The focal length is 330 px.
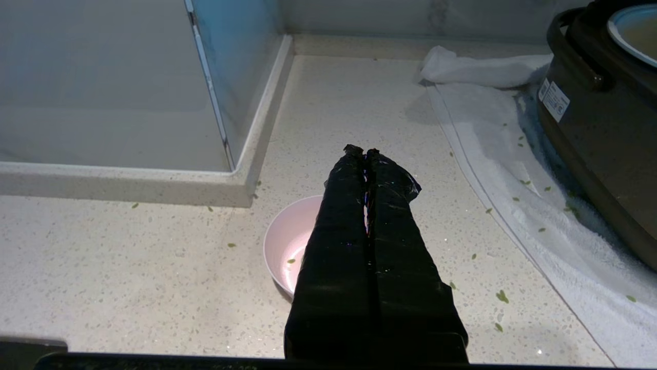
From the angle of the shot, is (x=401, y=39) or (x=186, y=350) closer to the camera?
(x=186, y=350)

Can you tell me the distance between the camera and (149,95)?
0.31m

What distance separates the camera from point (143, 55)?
28.6 centimetres

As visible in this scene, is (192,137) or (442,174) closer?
(192,137)

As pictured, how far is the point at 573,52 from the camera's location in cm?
37.0

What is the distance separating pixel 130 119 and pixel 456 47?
0.60m

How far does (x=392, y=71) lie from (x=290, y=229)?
429 mm

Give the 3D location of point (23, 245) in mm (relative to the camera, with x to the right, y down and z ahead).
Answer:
(-331, 60, 360)

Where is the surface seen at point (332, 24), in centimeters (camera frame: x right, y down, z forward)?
(0.6, -32.5, 65.7)

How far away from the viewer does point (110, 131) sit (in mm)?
347

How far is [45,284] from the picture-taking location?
33.0cm

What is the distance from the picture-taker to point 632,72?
31.0cm

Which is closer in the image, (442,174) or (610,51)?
(610,51)

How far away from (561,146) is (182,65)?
0.43m

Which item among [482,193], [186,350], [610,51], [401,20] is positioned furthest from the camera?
[401,20]

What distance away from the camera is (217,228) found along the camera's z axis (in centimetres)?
38.1

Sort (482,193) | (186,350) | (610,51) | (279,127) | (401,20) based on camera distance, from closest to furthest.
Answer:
(186,350), (610,51), (482,193), (279,127), (401,20)

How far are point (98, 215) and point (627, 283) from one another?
57.7cm

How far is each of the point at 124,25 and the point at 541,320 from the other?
0.45 m

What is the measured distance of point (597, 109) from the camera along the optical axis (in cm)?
34.7

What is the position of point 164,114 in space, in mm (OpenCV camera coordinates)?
(-163, -74, 329)

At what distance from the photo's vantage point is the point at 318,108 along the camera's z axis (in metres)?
0.55

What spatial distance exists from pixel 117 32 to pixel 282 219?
21.5cm
